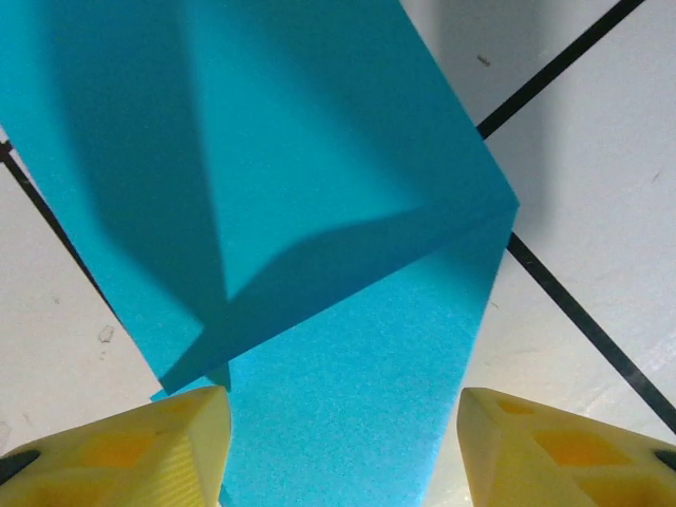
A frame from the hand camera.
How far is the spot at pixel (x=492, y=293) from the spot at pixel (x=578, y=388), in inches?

I get 1.2 in.

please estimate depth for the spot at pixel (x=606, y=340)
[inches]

The spot at pixel (x=606, y=340) sits about 3.9 in away.

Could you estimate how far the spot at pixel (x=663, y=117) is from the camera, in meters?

I'd estimate 0.096 m.

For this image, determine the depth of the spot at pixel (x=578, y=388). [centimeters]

10.1 cm or so.

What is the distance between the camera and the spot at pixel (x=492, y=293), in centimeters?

Looks like 10.5 cm.

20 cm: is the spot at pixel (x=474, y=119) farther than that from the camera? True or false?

False.

